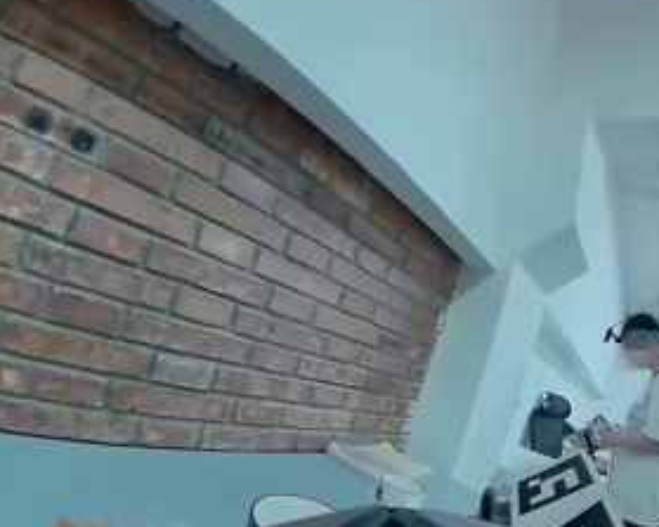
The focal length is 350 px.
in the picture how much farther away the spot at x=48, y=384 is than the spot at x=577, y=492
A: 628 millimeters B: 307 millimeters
B
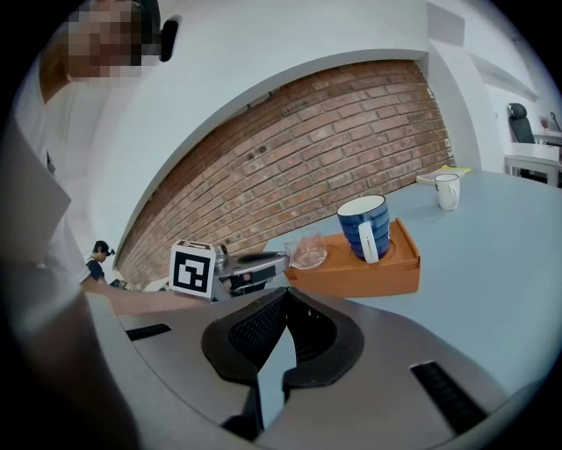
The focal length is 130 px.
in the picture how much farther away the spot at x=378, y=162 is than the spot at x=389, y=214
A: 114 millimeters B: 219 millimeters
A
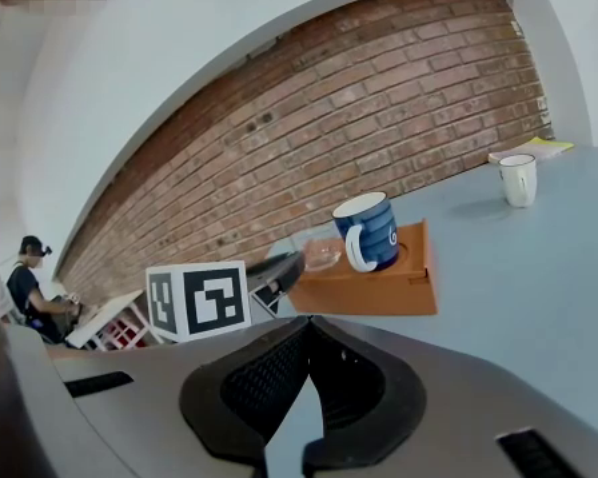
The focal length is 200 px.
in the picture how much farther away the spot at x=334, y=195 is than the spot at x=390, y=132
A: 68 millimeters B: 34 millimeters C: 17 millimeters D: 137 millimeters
D
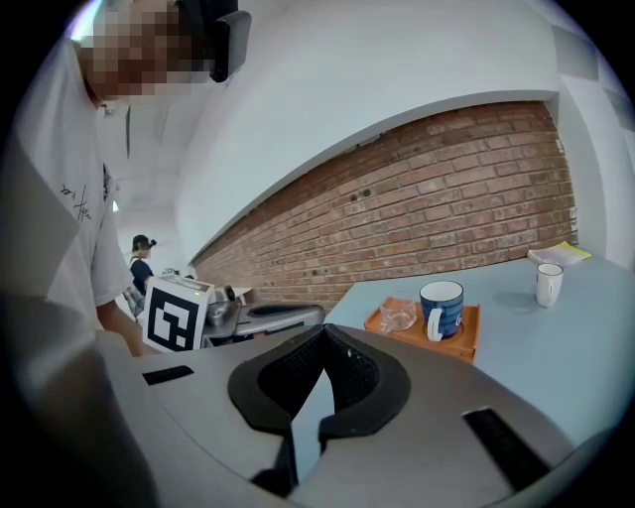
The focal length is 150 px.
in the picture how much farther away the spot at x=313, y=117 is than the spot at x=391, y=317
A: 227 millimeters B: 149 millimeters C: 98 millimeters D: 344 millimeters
A
